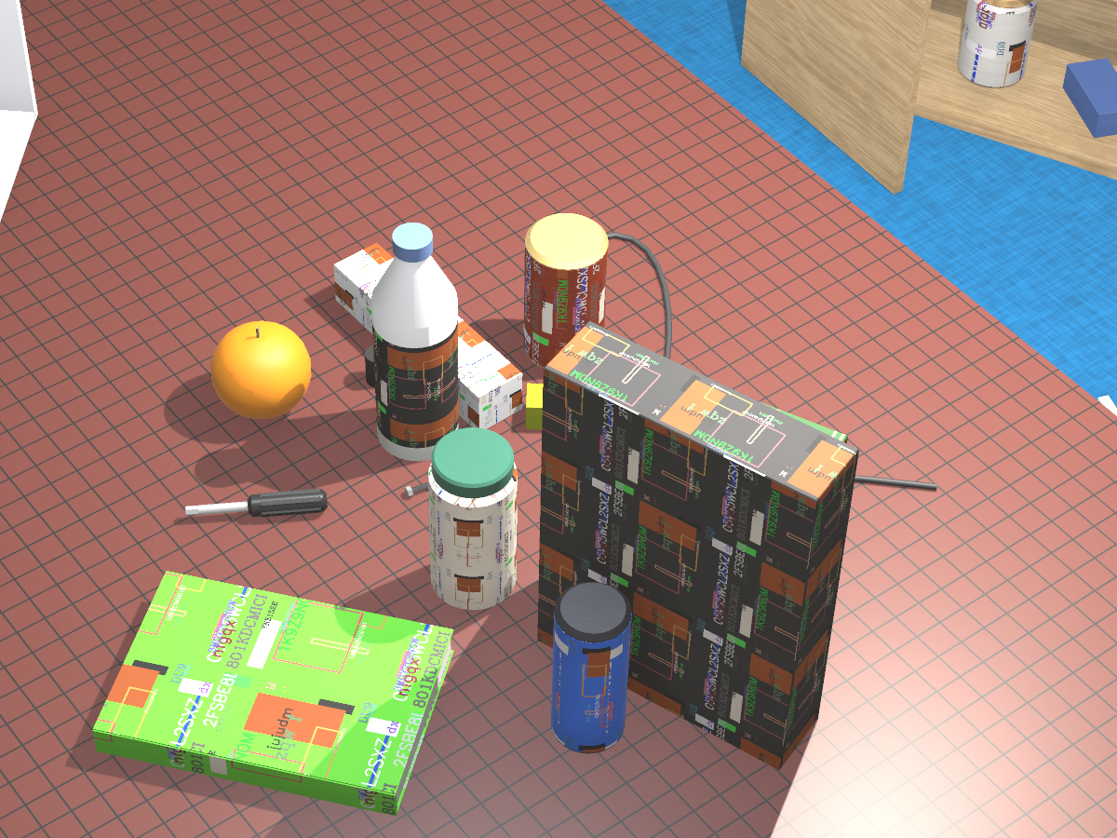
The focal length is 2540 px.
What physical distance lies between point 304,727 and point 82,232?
592mm

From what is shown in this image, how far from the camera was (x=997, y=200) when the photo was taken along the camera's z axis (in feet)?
10.39

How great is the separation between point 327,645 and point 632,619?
22.6cm

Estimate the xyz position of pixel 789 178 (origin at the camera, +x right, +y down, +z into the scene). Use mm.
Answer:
(205, -213, 2252)

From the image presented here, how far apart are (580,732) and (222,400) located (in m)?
0.43

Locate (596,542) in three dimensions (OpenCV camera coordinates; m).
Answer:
(0.026, 0.086, 1.763)

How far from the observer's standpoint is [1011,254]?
3099mm

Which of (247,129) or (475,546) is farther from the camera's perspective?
(247,129)

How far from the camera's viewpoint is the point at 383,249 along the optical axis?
2.12 meters

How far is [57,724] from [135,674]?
2.61 inches

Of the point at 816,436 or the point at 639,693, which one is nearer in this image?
the point at 816,436

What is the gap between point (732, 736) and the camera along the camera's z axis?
181.3 centimetres

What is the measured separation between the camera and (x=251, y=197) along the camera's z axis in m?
2.22

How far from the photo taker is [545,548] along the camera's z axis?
1.80 m

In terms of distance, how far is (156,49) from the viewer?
2.36 m

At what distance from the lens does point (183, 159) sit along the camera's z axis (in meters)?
2.25
